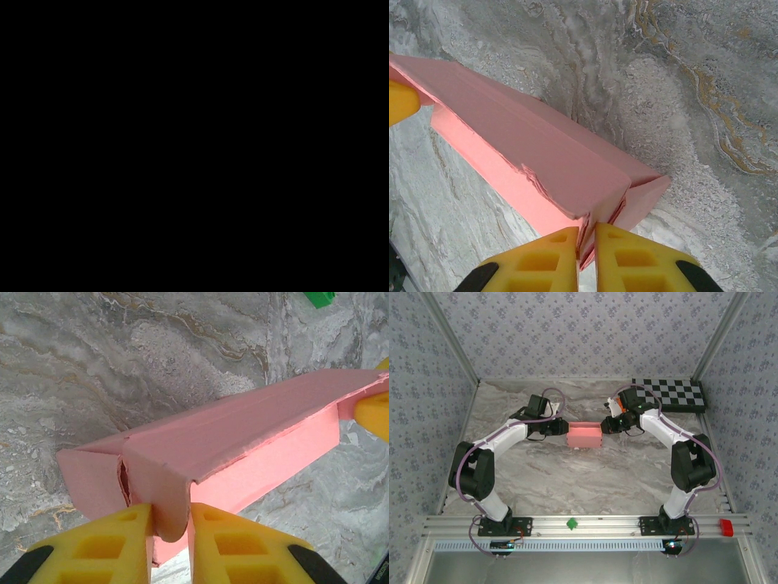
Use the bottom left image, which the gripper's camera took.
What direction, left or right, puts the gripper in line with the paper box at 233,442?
Right.
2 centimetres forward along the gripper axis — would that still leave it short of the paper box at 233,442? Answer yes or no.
No.
